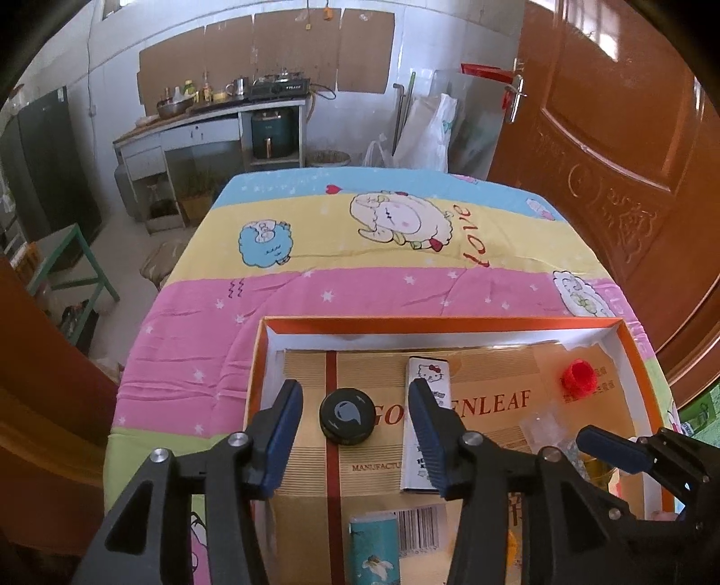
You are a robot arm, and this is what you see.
1. How far away from the viewer does point [333, 327] sit? (in inches)
6.0 in from the camera.
2. How much distance separates the camera from point [425, 214]? (in inches)
The depth is 11.3 in.
3. Tell me the distance from the viewpoint to point [355, 189]. (in inches)
It's 12.4 in away.
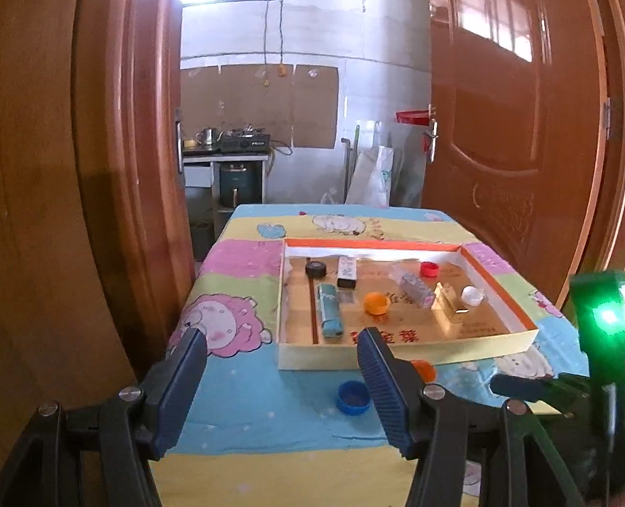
4. How far away from the viewer does point [360, 15] sit? (in inches)
70.8 in from the camera.
5. How much distance separates the camera from point [319, 198]? (in inches)
The depth is 92.5 in.
6. Tell me the distance from the viewpoint to point [415, 426]. (in inches)
It's 2.6 in away.
